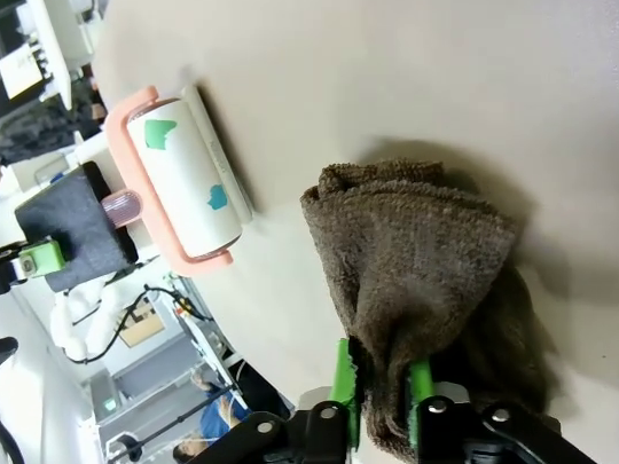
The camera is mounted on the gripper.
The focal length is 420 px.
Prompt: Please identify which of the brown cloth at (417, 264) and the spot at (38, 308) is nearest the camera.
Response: The brown cloth at (417, 264)

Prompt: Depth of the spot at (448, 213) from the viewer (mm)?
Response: 110 mm

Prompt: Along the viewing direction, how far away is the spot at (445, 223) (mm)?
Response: 111 mm

